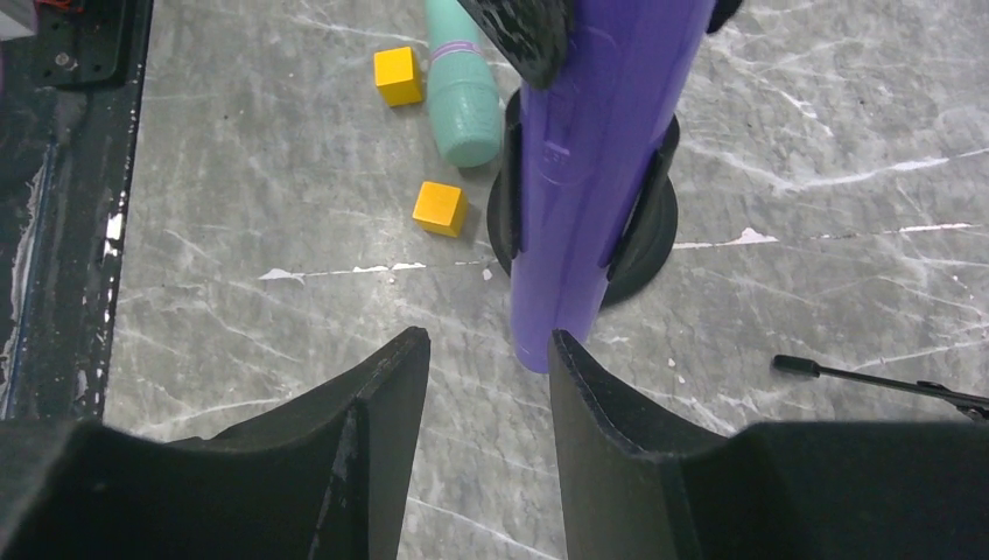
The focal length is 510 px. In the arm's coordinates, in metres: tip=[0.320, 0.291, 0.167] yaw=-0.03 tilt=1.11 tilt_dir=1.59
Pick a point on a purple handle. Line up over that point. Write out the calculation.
Purple handle: at (595, 119)
Where the gripper would land: (523, 370)
Error right in the picture: about 0.031 m
Error up in the picture: about 0.037 m
Picture right, in the arm's axes = (cos(yaw), sin(yaw)) = (cos(-0.03), sin(-0.03)) = (1.000, -0.030)
Picture up, in the arm's axes = (-sin(yaw), cos(yaw)) = (0.030, 1.000)
Move = error right * picture right + error up * picture up = 0.031 * (1.000, -0.030) + 0.037 * (0.030, 1.000) = (0.032, 0.036) m
Goal = tip + move = (0.320, 0.291) + (0.032, 0.036) = (0.352, 0.327) m
Distance to move = sqrt(0.032^2 + 0.036^2) = 0.048 m
Lined up already (within 0.02 m)? 0.048 >= 0.02, so no
